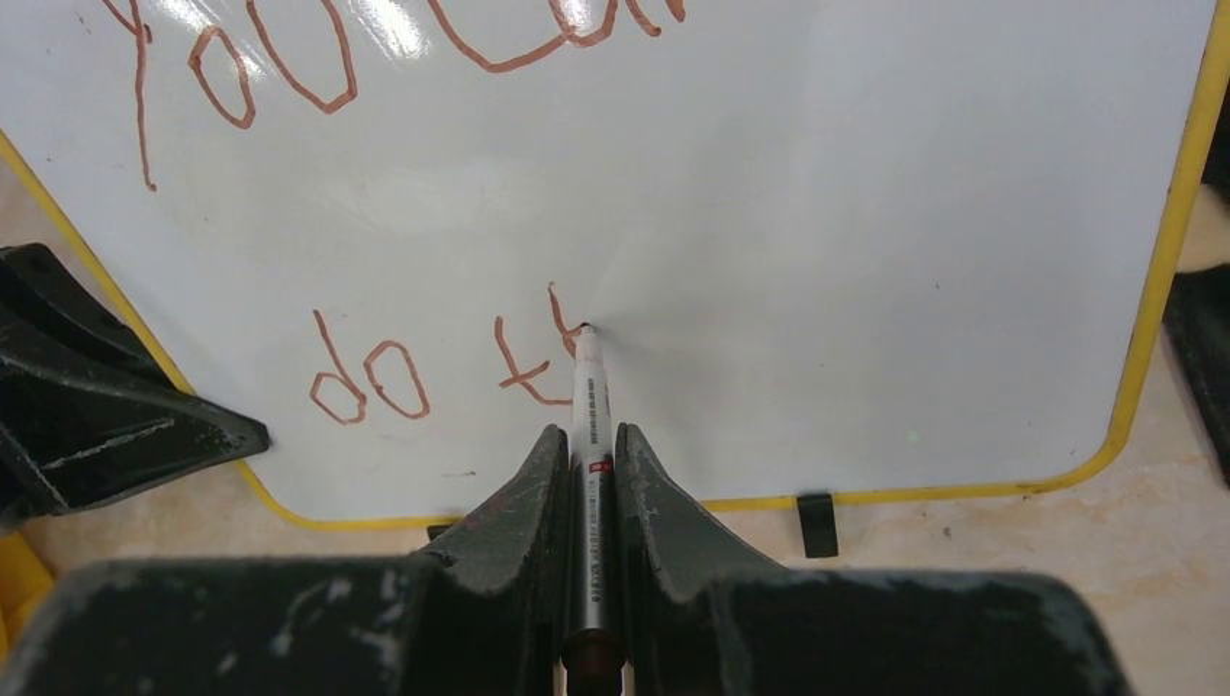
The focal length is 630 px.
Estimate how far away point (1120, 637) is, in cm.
23.2
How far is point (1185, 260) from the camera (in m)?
0.26
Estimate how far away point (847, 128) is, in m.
0.17
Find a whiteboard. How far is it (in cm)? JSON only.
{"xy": [830, 192], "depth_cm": 17.7}
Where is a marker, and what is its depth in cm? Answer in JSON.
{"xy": [591, 442], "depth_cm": 13.0}
